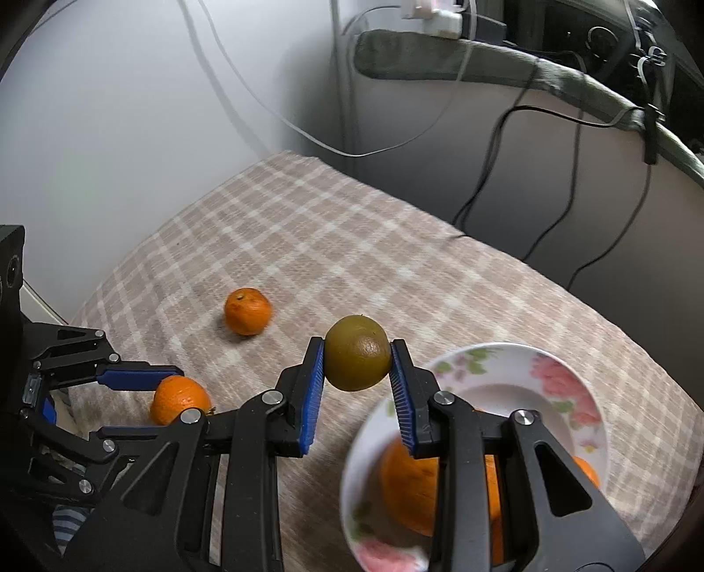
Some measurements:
- camera-nearest of the round olive-green fruit located at 357,359 and the spot at pixel 447,114: round olive-green fruit located at 357,359
- dist the round olive-green fruit located at 357,359 to the spot at pixel 246,173 (centimeters): 37
- estimated depth of the spot at pixel 449,214 (centimeters): 43
- extra camera distance the spot at pixel 443,382 compared to the spot at pixel 204,460 (centimeters): 10
- nearer item, the spot at pixel 327,192 vs the spot at pixel 246,173: spot at pixel 327,192
- the spot at pixel 486,354 observed depth (centimeters): 15
